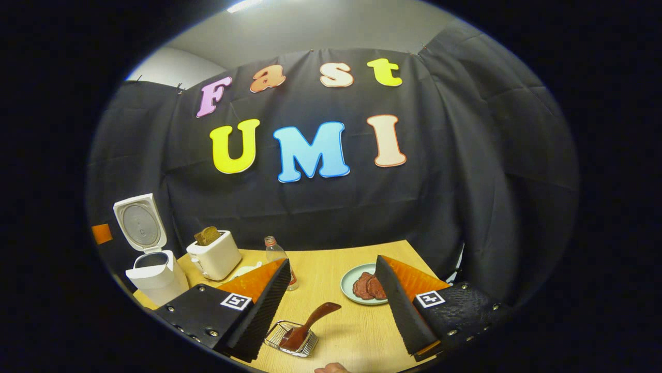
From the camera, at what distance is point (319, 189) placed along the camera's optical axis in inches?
29.86

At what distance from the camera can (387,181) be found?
2.413ft

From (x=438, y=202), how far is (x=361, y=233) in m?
0.424

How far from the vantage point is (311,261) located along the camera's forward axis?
0.595m

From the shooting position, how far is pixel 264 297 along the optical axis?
0.073 m

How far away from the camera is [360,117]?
0.722 m

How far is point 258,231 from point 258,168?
0.371 metres

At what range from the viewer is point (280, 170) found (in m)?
0.762

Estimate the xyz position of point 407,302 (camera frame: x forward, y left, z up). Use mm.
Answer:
(65, -41, -71)

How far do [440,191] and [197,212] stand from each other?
4.504 feet

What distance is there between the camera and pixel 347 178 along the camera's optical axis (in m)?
0.748

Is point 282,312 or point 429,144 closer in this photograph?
point 282,312

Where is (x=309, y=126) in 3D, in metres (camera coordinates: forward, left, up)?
(0.739, 0.113, 0.341)

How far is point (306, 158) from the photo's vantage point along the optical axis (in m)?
0.748

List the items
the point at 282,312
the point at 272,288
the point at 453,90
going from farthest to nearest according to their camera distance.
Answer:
the point at 453,90 > the point at 282,312 > the point at 272,288

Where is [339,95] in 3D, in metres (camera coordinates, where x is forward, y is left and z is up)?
(0.716, -0.035, 0.537)

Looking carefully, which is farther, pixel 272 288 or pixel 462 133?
pixel 462 133

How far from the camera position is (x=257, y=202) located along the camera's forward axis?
780 mm

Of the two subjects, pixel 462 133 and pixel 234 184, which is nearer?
pixel 462 133

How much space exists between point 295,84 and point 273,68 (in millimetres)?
254

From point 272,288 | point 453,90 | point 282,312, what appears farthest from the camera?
point 453,90

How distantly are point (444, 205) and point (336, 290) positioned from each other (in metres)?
0.662

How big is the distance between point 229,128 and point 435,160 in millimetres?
1103
